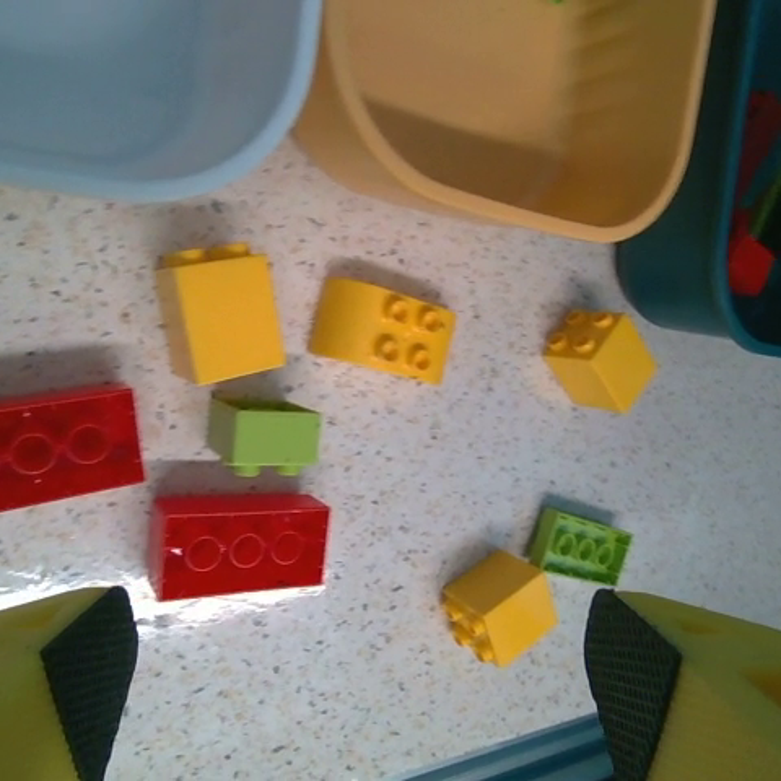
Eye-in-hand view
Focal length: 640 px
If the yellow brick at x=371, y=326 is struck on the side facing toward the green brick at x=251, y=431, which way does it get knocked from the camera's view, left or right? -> right
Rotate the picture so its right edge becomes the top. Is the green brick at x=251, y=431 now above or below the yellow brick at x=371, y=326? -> below
